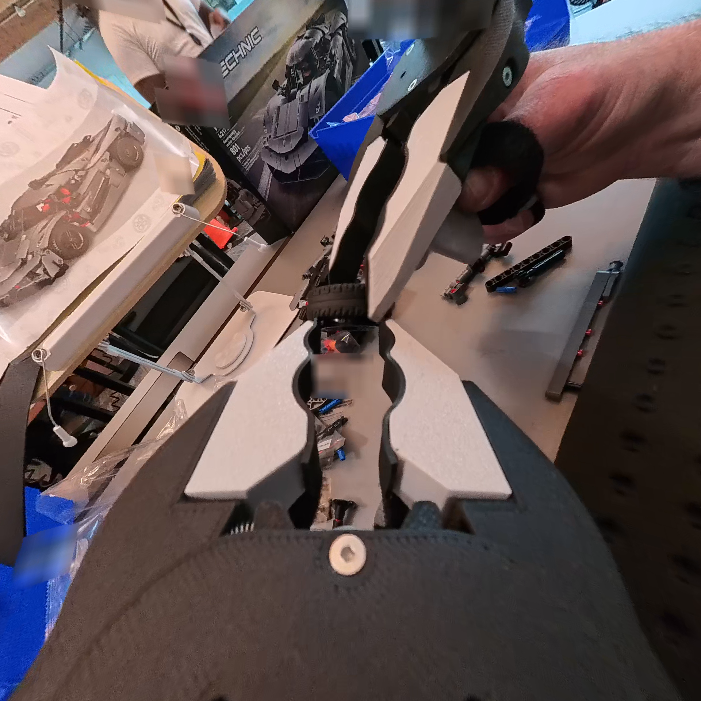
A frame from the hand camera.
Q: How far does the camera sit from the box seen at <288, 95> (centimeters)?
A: 50.8 cm
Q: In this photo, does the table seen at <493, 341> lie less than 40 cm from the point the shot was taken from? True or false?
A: true
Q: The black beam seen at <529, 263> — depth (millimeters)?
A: 242 mm
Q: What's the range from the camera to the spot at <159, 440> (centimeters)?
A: 43.4 cm
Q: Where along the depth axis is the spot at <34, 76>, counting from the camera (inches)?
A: 180.1 in
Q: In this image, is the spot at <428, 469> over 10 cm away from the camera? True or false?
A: false
